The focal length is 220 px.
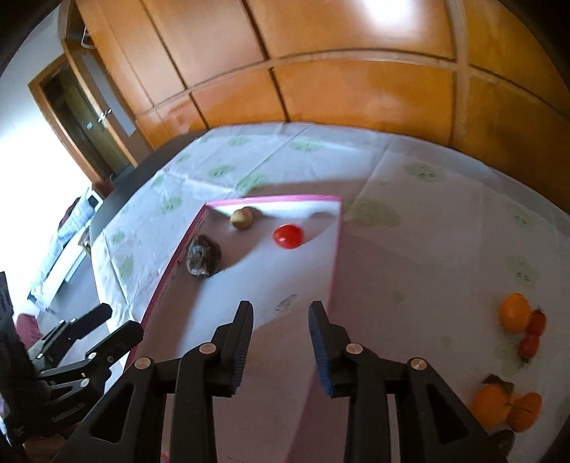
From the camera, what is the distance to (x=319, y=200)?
9.18 inches

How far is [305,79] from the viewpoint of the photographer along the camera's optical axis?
13.97 inches

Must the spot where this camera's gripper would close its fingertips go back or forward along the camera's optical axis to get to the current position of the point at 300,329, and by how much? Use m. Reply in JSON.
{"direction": "forward", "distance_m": 0.054}

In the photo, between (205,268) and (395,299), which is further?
(205,268)

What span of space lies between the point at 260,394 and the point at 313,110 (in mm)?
512

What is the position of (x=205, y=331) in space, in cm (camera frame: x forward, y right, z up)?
(20.7, -7.7, -8.6)

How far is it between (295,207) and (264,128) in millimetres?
337

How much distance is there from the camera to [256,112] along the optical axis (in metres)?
0.516

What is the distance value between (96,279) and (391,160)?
60.9cm

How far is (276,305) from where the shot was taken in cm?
20.3

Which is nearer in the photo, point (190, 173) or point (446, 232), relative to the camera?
point (446, 232)

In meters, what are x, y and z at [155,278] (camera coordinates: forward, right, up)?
(0.284, -0.184, -0.044)

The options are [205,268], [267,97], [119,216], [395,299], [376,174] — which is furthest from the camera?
[119,216]

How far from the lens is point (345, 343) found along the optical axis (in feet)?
0.273

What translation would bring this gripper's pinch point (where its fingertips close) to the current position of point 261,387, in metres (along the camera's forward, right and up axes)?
(0.031, -0.017, -0.083)

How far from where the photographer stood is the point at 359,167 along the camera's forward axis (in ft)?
0.953

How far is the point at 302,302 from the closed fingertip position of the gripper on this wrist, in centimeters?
7.2

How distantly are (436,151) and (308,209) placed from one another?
256mm

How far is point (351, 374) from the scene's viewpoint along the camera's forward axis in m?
0.070

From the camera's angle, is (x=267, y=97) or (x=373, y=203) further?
(x=267, y=97)

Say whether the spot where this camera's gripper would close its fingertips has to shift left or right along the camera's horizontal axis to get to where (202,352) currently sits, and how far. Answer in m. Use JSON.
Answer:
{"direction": "left", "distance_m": 0.031}

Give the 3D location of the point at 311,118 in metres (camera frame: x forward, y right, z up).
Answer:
(0.438, 0.073, 0.298)

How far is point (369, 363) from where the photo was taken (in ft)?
0.226

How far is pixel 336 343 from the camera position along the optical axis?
84mm

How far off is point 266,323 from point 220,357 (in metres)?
0.124

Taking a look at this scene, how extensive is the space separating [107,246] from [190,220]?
0.935 feet

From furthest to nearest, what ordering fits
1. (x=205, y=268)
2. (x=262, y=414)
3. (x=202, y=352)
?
(x=205, y=268)
(x=262, y=414)
(x=202, y=352)
